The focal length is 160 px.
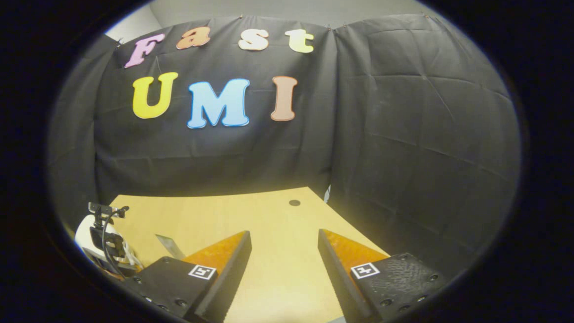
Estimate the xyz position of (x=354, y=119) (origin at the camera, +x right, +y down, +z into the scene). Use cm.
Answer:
(47.3, -33.0, 101.8)

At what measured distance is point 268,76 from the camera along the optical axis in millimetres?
966

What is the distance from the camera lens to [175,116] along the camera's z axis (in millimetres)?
744

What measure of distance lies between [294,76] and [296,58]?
24.1cm

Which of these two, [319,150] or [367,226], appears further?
[319,150]

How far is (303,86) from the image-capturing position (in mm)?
1089

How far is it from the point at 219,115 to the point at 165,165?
1.556 ft

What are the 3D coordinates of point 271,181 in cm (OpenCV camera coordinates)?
(-9.6, 14.4, 100.7)

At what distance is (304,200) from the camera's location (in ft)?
2.40

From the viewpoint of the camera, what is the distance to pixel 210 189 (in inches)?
34.02

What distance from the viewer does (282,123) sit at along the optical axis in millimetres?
1030

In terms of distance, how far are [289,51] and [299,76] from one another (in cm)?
31.4

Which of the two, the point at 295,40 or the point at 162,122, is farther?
the point at 295,40

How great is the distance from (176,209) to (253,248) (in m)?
0.40

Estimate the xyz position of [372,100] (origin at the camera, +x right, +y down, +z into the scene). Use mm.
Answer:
(575, -459, 895)

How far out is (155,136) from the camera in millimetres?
705

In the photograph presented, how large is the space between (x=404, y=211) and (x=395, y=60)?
1106 mm

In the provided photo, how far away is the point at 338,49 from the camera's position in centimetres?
114.3

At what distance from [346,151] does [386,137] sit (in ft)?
1.05

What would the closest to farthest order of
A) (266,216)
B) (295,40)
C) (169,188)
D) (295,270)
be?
1. (295,270)
2. (266,216)
3. (169,188)
4. (295,40)

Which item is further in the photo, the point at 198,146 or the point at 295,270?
the point at 198,146

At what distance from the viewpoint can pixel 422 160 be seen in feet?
1.99

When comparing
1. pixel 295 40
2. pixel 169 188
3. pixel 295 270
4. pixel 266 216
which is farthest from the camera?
pixel 295 40
